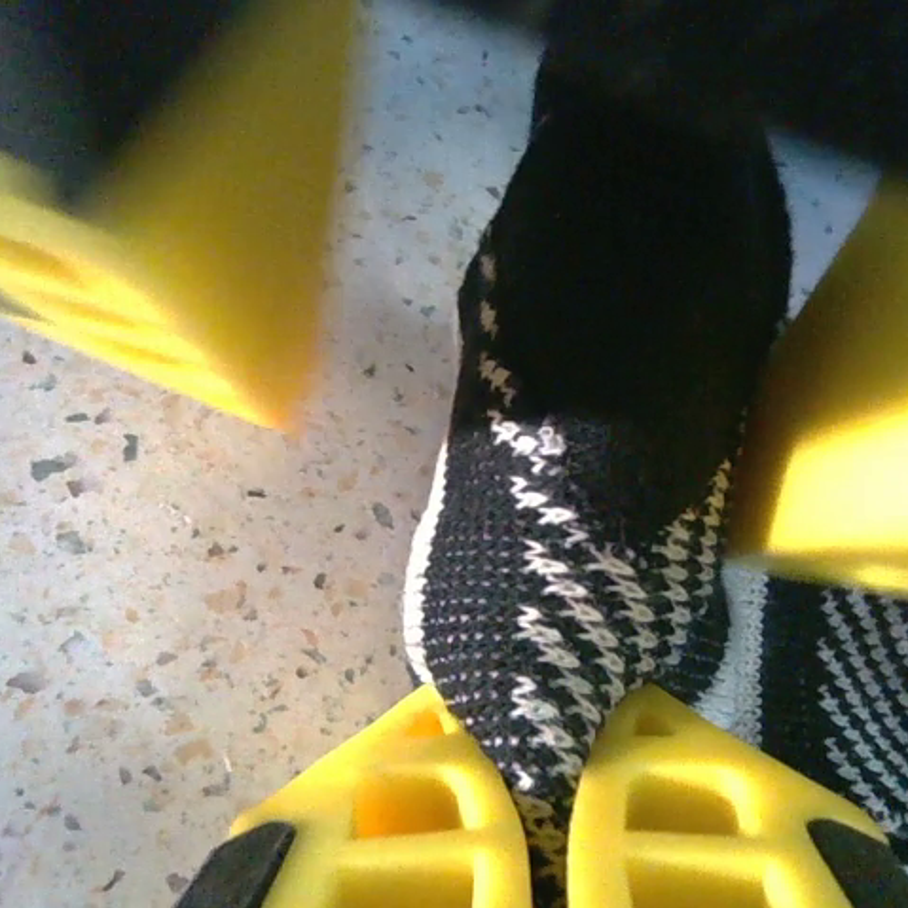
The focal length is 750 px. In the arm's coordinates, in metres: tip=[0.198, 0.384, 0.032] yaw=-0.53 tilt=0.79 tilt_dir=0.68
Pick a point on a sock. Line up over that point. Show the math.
Sock: pixel (571, 550)
Where the gripper would land: (491, 724)
Gap right in the image ≈ -0.004 m
Gap up in the image ≈ 0.021 m
Image right, in the arm's axes = (cos(yaw), sin(yaw)) = (cos(-0.53), sin(-0.53)) = (0.863, -0.506)
Image up, in the arm's axes = (-sin(yaw), cos(yaw)) = (0.506, 0.863)
Move = gap right × image right + gap up × image up = -0.004 × (0.863, -0.506) + 0.021 × (0.506, 0.863) = (0.007, 0.020) m
Goal = tip + move = (0.198, 0.384) + (0.007, 0.020) = (0.205, 0.404) m
Distance to move = √(0.007² + 0.020²) = 0.021 m
Lined up before the move (within 0.02 m)? 0.021 ≥ 0.02, so no
